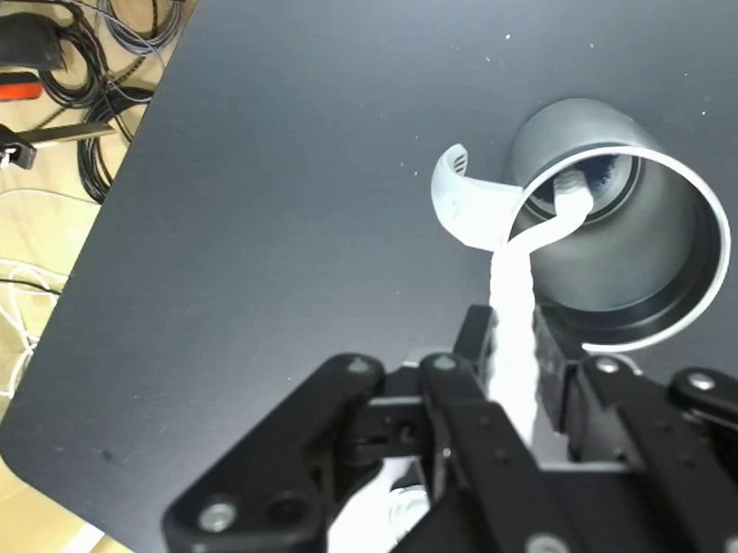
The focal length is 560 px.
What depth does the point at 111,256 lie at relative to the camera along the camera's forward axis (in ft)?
1.798

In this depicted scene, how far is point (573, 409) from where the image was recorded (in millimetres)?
127

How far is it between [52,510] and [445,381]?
160.4 cm

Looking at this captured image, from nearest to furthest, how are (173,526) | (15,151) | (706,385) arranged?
(173,526)
(706,385)
(15,151)

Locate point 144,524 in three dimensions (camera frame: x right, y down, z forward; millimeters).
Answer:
(-258, 288, 674)

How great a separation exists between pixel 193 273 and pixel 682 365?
44.2 cm

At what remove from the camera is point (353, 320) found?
0.516 metres

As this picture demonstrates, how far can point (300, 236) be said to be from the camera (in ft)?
1.633

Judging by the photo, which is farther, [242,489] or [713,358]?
[713,358]

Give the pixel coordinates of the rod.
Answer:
(570,206)

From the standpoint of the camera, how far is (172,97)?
0.478 metres

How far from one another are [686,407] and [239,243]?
17.49 inches

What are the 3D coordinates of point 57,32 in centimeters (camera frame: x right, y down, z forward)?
(-67.7, -53.3, 128.6)

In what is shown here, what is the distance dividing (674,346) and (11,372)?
1.787 m

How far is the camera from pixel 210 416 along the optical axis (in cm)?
59.4

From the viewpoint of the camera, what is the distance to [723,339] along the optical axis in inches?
17.60

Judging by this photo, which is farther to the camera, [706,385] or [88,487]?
[88,487]

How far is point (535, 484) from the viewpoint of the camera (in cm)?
8.0
